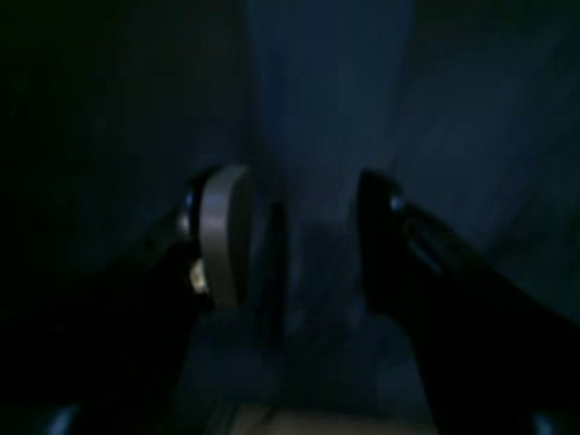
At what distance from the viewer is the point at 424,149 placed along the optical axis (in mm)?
174

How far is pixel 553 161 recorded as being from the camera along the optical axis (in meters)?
0.172

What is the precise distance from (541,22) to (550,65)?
2.4 centimetres

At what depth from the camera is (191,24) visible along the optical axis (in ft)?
0.580

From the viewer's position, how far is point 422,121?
172mm

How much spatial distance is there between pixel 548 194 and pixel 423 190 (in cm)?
6.9

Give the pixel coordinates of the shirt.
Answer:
[324,108]

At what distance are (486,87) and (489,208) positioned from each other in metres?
0.063

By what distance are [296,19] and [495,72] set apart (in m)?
0.108

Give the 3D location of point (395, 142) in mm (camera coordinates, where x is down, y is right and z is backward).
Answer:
(-40, 56, -174)

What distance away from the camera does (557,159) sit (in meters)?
0.172

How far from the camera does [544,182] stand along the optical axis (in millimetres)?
173

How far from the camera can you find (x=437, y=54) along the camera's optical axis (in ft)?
0.554

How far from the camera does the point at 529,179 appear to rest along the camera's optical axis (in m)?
0.173

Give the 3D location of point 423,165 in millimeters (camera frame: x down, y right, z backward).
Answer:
(-28, 71, -174)
